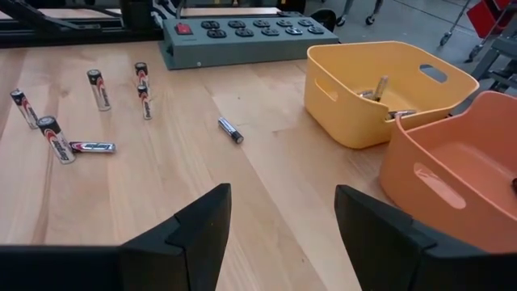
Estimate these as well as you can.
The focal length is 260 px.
Input: If only the left half of the picture were blacked out, would the orange bin at (467, 212) be mostly blacked out too?
Output: no
Input: If you swept your gaze across the photo from one side edge to the other, which edge, left or right, should you start from to reach the copper-and-black battery at (94, 73) as late as possible?
Output: right
